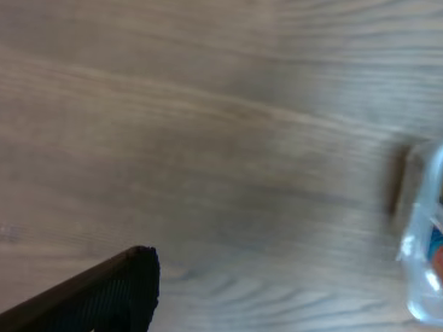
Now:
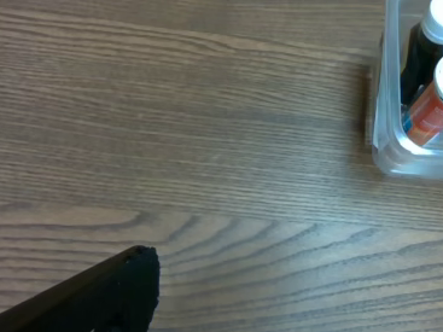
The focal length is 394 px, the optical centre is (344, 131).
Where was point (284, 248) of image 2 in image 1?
[303, 310]
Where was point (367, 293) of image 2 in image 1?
out of view
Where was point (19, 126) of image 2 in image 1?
[85, 185]
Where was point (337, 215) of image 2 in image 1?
[353, 289]
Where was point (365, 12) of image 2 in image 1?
[415, 83]
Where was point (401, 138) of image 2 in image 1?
[412, 307]
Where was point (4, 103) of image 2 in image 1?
[69, 162]
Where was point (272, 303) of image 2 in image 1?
out of view
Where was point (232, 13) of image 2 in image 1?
[275, 78]
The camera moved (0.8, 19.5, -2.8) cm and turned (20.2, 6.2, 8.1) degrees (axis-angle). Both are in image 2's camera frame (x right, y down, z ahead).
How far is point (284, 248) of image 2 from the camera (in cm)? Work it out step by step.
Same point in image 1: (303, 310)
Lens distortion: small
Corrected for the turn = (303, 310) rotated by (-20.2, -6.2, -8.1) degrees = (286, 535)
Shift in y = 535 − 248 = 287 px
Pixels from centre = 535 − 131 = 404 px
Depth = (focal length × move down − pixels from centre × move ahead) ÷ shift = (394 × 19.5 − 404 × (-2.8)) ÷ 287 = (7683 − (-1131.2)) ÷ 287 = 8814.2 ÷ 287 = 30.7 cm
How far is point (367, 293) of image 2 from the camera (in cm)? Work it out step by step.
Same point in image 1: out of view, so can't triangulate
Depth by eye ≈ 30.4 cm
